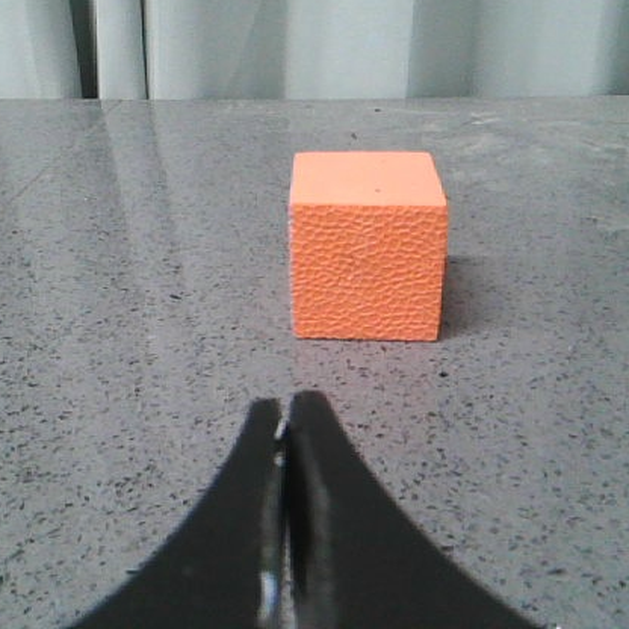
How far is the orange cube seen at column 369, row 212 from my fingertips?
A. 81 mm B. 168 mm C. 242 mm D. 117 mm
B
